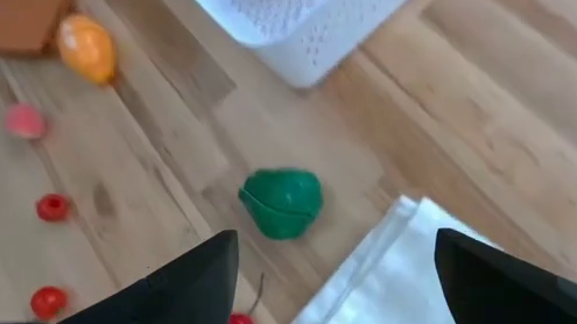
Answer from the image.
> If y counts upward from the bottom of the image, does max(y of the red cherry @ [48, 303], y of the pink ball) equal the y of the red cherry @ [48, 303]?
no
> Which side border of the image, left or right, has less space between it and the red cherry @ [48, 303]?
left
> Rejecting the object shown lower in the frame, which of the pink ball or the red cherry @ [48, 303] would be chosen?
the pink ball
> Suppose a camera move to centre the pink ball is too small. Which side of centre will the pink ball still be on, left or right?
left
